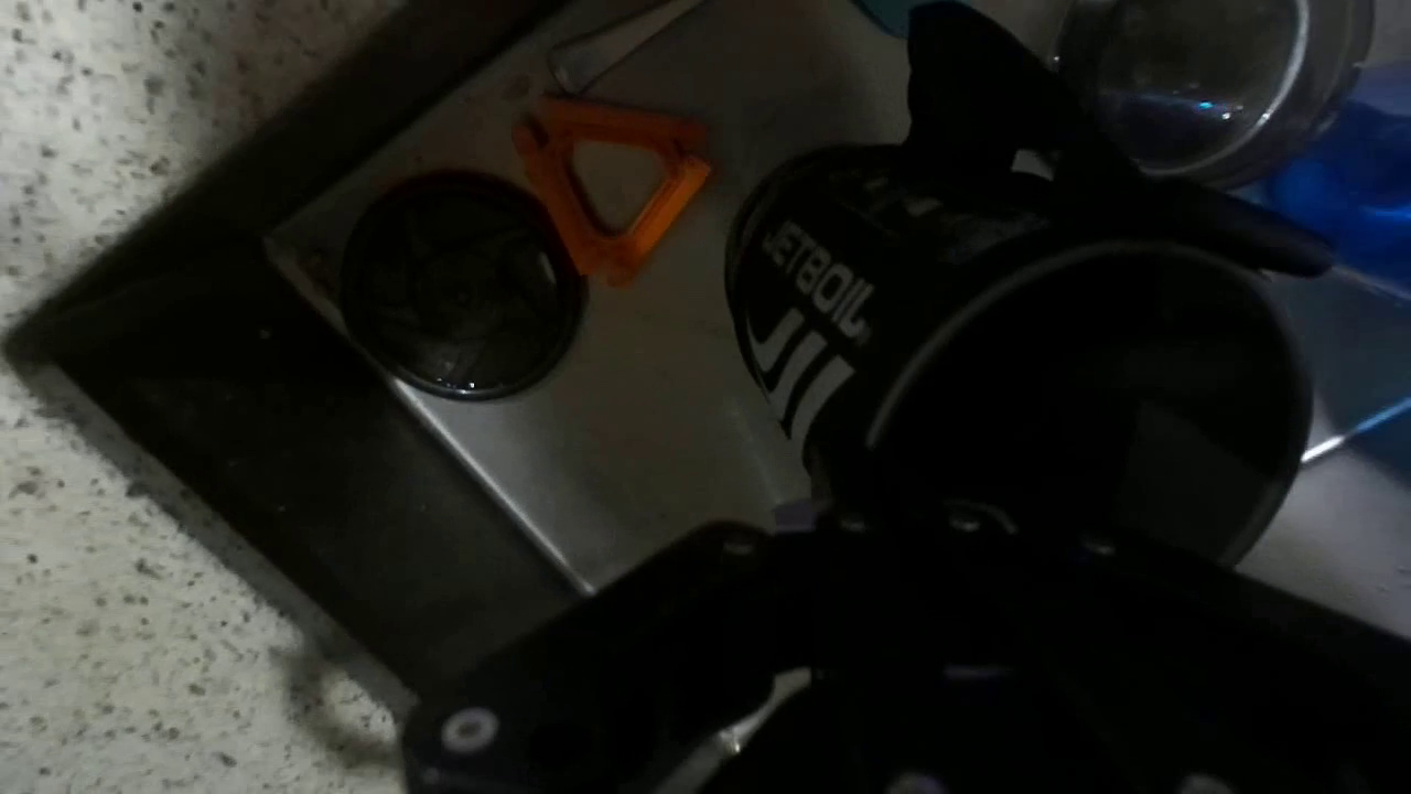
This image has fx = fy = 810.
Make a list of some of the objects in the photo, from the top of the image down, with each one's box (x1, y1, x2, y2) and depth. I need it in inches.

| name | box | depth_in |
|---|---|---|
| metal utensil | [548, 0, 704, 95] | 13.8 |
| orange plastic triangle | [514, 98, 711, 286] | 14.1 |
| black round lid | [341, 173, 586, 400] | 15.0 |

